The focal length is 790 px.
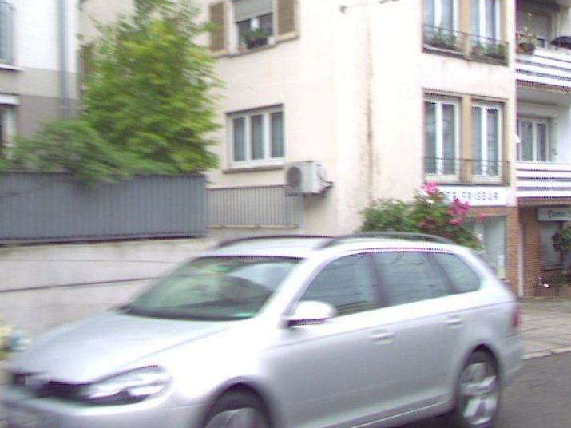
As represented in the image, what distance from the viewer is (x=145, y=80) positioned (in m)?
12.0

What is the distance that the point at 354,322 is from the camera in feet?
17.2

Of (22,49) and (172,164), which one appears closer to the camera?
(172,164)

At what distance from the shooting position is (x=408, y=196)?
17781mm

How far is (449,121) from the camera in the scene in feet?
62.9

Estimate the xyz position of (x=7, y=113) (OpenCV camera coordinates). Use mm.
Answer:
(-4678, -1645, 12826)

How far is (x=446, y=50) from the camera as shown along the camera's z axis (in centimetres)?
1832

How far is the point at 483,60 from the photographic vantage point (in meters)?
19.4

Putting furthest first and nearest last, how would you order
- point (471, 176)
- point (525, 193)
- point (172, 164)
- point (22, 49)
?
point (525, 193), point (471, 176), point (22, 49), point (172, 164)

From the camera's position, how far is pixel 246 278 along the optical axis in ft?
21.7

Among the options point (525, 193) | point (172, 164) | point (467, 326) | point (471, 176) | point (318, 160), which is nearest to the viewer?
point (467, 326)

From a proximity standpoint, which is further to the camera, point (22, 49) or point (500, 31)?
point (500, 31)

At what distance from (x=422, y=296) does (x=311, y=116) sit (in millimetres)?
12311

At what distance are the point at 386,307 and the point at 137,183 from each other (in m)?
5.76

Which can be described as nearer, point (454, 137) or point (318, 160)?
point (318, 160)

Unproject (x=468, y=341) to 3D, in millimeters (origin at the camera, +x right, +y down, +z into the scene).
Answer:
(1286, 893, 6181)

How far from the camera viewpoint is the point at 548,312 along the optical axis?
48.7ft

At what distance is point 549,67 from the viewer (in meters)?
21.6

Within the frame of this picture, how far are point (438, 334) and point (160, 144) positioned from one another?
6754mm

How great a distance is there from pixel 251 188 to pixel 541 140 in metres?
9.06

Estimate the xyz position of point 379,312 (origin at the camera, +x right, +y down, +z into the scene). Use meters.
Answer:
(0.60, 0.63, 5.51)

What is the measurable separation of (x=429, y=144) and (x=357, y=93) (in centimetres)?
194

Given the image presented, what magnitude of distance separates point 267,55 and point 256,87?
0.77 meters
